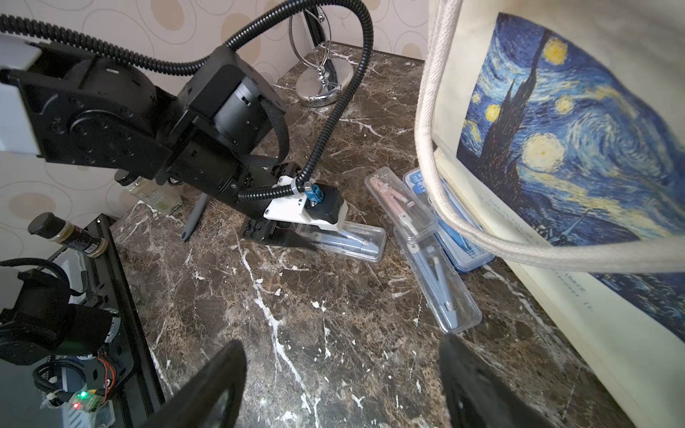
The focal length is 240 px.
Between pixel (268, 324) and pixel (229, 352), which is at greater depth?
Pixel (268, 324).

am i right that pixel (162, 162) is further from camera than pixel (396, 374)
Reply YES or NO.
NO.

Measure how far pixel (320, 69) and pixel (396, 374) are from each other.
0.561 metres.

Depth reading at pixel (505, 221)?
0.266 metres.

